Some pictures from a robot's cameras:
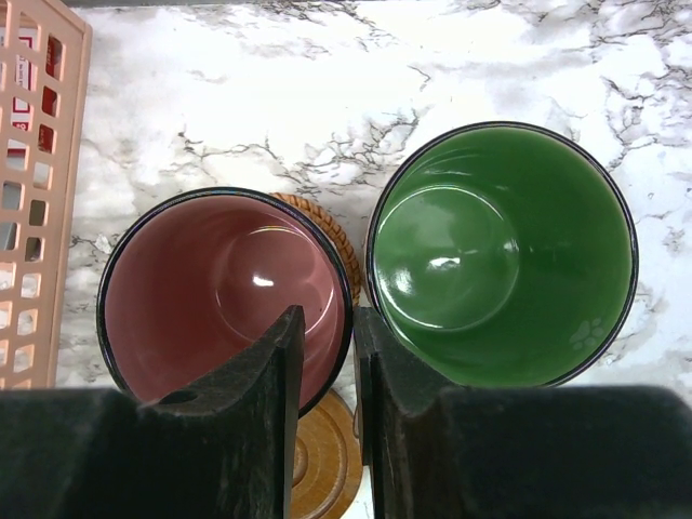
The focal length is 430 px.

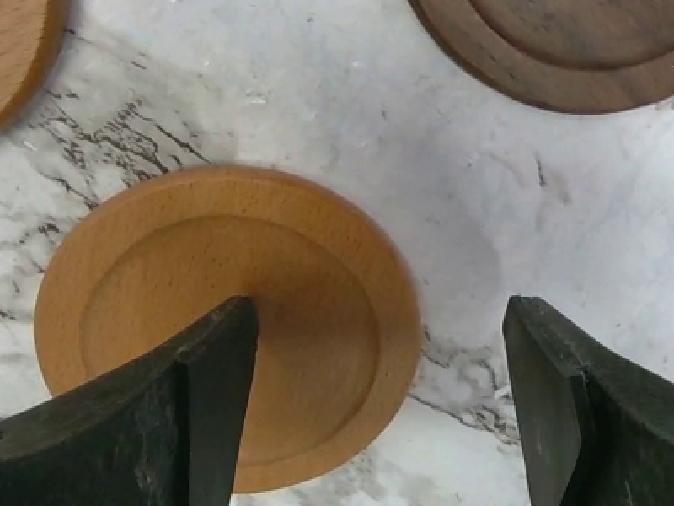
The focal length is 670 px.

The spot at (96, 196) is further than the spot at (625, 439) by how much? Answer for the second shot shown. ~8.2cm
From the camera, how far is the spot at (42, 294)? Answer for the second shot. ~16.0cm
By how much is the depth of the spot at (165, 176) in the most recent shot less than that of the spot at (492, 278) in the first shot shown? 10.8cm
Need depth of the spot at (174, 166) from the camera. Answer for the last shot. ~15.0cm
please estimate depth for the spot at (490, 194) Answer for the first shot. ~24.2cm
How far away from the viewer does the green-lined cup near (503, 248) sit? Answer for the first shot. ~25.6cm
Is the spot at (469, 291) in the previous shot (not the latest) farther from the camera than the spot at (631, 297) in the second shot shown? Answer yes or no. Yes
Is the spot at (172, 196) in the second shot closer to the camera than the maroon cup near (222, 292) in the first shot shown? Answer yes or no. Yes
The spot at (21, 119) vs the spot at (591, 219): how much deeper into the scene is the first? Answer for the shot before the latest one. ~6.3cm
